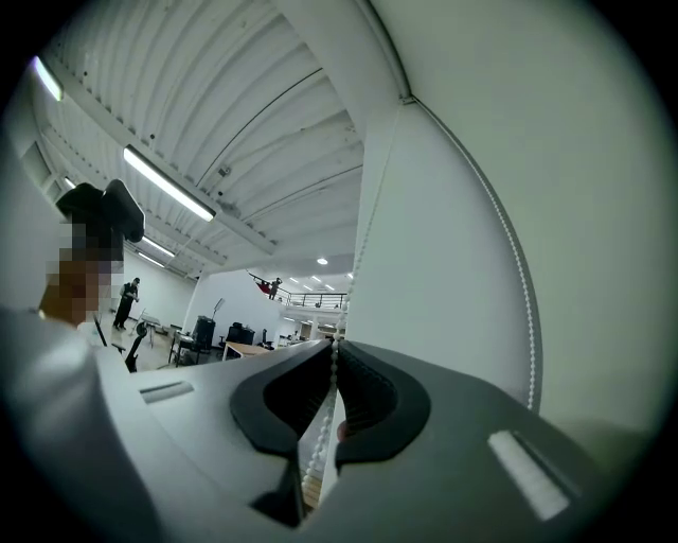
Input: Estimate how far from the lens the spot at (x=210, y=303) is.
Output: 3.60 m.
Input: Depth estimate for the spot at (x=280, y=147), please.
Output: 1.02 m.
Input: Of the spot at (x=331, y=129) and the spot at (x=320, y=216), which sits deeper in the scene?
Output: The spot at (x=320, y=216).
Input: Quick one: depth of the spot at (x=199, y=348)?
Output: 2.86 m.
